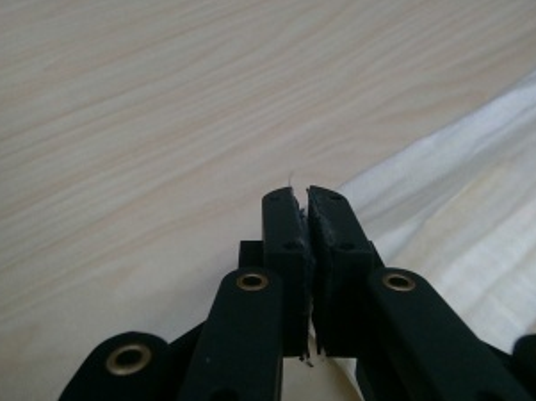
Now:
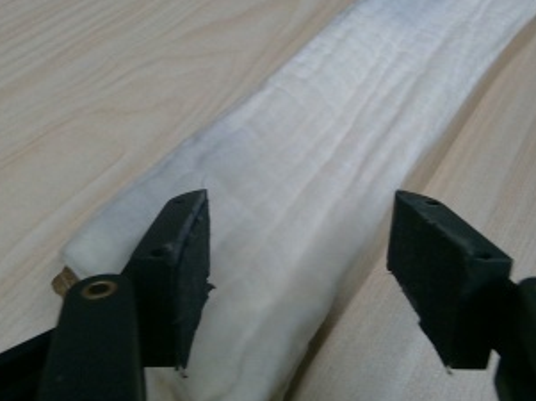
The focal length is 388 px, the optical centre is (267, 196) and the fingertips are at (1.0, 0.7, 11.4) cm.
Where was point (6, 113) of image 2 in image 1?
[237, 165]
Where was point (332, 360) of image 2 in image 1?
out of view
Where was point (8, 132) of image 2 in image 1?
[238, 180]
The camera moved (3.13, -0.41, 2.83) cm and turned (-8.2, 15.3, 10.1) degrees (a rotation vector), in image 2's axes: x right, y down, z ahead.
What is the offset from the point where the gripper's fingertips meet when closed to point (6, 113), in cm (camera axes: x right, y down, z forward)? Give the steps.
Match in image 1: (237, 165)
Lens distortion: small
Without the rotation = (237, 165) rotated by (8.2, -15.3, -10.1) degrees = (116, 120)
Shift in x = 116 - 6 = 110 px
Pixels from centre = 116 - 267 = -151 px
Depth = (focal length * move right - pixels from centre * move ahead) / shift = (388 * 3.13 - (-151) * 2.83) / 110 = (1214.44 - (-427.33)) / 110 = 1641.77 / 110 = 14.9 cm
Right of the camera = (x - centre x) * depth / focal length = (6 - 267) * 14.9 / 388 = -10.0 cm
Down from the camera = (y - centre y) * depth / focal length = (113 - 196) * 14.9 / 388 = -3.2 cm
From the fingertips = (right, down, depth) - fingertips = (-10.0, -3.2, 14.9) - (1.0, 0.7, 11.4) = (-11.0, -3.9, 3.5) cm
Between the fingers? no
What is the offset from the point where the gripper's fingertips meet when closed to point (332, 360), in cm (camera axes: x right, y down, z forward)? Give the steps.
Match in image 1: out of view, so can't triangulate
Estimated depth ~ 11.9 cm
Right of the camera = (x - centre x) * depth / focal length = (332 - 267) * 11.9 / 388 = 2.0 cm
Down from the camera = (y - centre y) * depth / focal length = (360 - 196) * 11.9 / 388 = 5.0 cm
From the fingertips = (right, down, depth) - fingertips = (2.0, 5.0, 11.9) - (1.0, 0.7, 11.4) = (1.0, 4.3, 0.5) cm
Between the fingers? no
